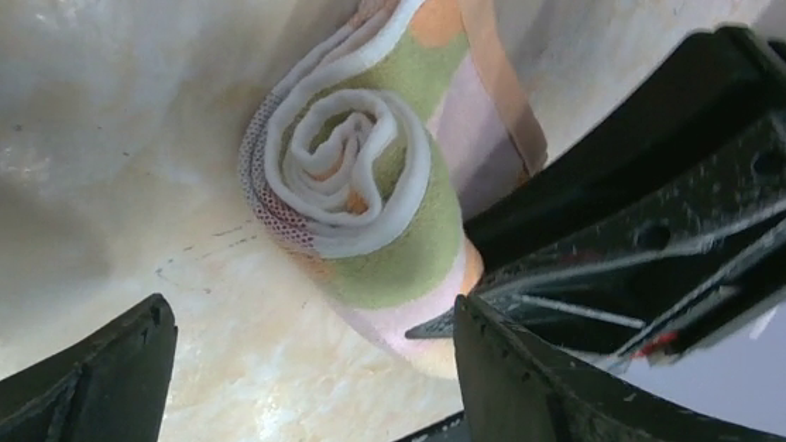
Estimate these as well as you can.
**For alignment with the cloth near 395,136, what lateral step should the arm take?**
2.0cm to the right or so.

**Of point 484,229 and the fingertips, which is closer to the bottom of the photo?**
The fingertips are nearer the bottom of the photo than point 484,229.

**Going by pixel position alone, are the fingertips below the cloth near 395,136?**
Yes.

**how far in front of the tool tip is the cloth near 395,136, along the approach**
Approx. 3.0cm.

